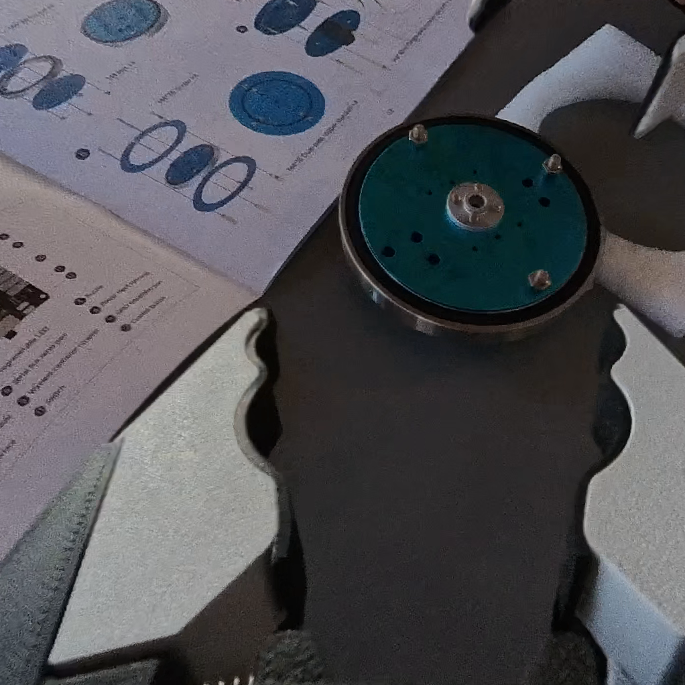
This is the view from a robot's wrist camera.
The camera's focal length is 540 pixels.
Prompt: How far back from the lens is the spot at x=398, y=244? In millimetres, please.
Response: 180 millimetres

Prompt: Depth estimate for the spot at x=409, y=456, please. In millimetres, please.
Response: 174 millimetres

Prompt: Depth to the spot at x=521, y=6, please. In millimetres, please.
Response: 274 millimetres

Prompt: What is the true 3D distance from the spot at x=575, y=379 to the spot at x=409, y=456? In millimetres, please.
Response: 67 millimetres

